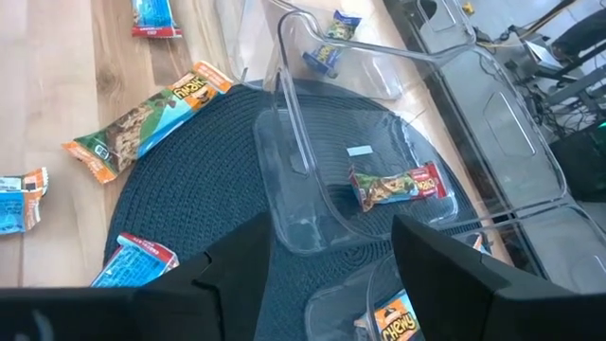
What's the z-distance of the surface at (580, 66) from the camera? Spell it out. Two thousand six hundred thirty-six millimetres.
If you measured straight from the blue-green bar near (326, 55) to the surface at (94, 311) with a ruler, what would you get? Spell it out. Two hundred eighty-nine millimetres.
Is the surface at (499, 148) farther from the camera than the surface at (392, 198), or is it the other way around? The surface at (499, 148).
